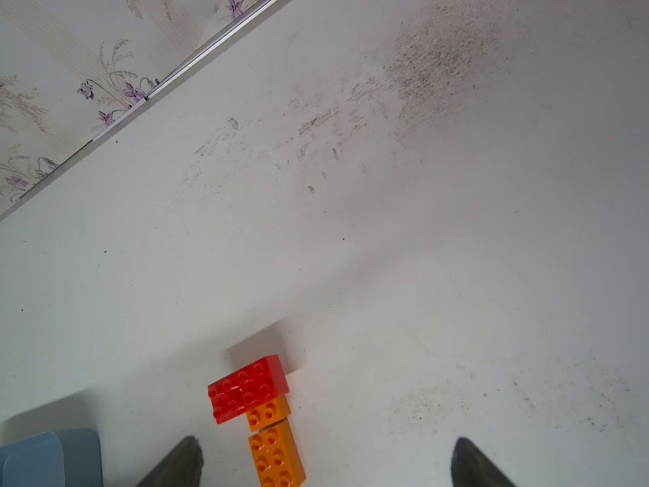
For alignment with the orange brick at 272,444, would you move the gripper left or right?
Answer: Left.
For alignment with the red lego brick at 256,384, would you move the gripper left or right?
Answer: Left.
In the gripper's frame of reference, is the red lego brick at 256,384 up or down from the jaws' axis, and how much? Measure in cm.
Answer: Down: 9.8 cm.
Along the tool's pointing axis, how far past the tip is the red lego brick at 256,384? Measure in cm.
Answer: Approximately 12.8 cm.
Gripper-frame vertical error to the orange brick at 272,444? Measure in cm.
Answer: Down: 14.4 cm.
